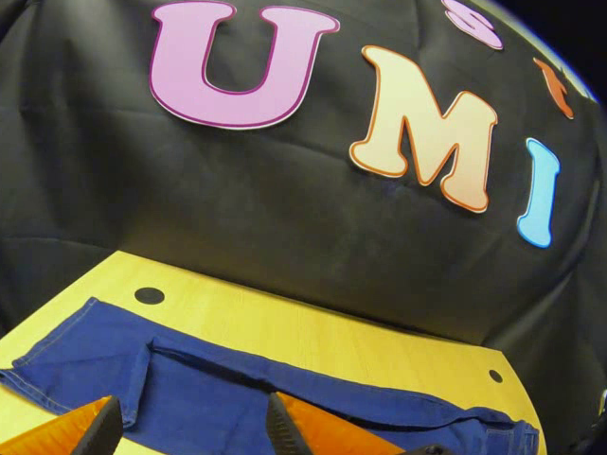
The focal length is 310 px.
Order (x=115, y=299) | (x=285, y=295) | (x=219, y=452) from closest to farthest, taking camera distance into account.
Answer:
(x=219, y=452)
(x=115, y=299)
(x=285, y=295)

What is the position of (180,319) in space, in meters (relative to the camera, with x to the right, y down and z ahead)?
(-0.195, 0.168, 0.438)

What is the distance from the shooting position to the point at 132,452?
7.21 inches

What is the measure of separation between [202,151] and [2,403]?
0.518 meters

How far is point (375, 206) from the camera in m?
0.547

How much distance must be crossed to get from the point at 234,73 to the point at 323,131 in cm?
18.2

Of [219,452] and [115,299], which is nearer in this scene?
[219,452]

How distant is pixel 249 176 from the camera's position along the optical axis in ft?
1.680

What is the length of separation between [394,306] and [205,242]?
0.426 meters

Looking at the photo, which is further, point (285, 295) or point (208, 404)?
point (285, 295)

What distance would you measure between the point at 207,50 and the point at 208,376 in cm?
57.8

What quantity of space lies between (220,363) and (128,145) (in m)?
0.452

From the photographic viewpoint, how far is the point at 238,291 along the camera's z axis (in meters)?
0.584

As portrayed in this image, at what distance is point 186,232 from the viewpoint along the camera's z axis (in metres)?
0.539

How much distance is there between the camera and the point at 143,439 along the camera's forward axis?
0.202m

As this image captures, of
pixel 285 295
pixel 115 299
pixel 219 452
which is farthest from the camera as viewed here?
pixel 285 295

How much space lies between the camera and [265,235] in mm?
553

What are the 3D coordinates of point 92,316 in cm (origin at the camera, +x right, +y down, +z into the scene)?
(-31.3, 14.7, 35.5)

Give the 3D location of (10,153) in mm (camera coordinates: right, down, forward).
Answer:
(-593, -231, 414)

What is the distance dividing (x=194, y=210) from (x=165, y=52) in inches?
13.59

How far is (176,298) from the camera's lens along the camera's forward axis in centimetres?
49.3

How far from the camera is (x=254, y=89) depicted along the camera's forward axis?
0.456 meters

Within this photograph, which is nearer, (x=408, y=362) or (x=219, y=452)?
(x=219, y=452)
